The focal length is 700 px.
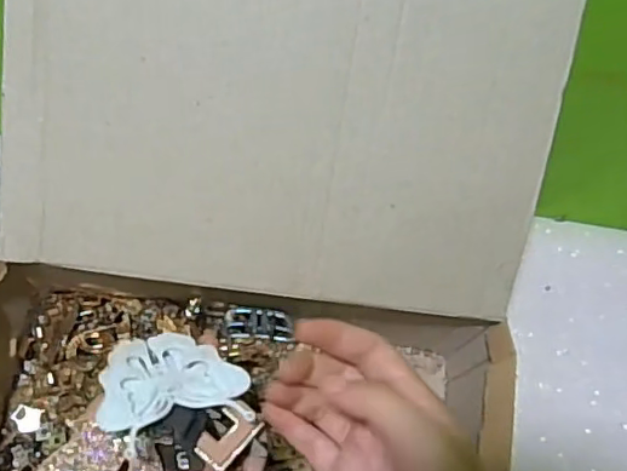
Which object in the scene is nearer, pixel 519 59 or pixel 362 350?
pixel 362 350

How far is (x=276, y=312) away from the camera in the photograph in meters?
0.498

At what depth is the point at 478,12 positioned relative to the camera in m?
0.401

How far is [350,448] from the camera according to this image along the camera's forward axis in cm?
33.1

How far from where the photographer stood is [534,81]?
407 millimetres

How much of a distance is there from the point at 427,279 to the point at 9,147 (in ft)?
0.866

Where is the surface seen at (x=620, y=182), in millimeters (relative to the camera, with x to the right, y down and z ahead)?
(223, -37, 556)

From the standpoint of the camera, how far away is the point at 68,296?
50.3 cm

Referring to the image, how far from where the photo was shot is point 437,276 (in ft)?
1.437

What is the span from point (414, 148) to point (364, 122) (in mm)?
32

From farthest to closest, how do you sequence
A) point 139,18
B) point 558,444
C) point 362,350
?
point 558,444 → point 139,18 → point 362,350

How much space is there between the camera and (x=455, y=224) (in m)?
0.431

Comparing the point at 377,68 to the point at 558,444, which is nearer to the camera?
the point at 377,68

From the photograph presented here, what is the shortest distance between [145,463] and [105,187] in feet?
0.550

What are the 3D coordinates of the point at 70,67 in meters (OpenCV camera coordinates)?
(-0.141, -0.097, 0.402)

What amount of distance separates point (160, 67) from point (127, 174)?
6.5 cm

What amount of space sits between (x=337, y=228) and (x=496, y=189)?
9.3cm

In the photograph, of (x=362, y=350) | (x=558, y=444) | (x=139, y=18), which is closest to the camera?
(x=362, y=350)

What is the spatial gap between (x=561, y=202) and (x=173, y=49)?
345 millimetres

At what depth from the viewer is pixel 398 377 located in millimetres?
312

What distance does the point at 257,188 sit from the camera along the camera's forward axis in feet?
1.385

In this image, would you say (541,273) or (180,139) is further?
(541,273)

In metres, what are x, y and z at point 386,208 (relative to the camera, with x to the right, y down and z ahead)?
(0.042, -0.015, 0.427)
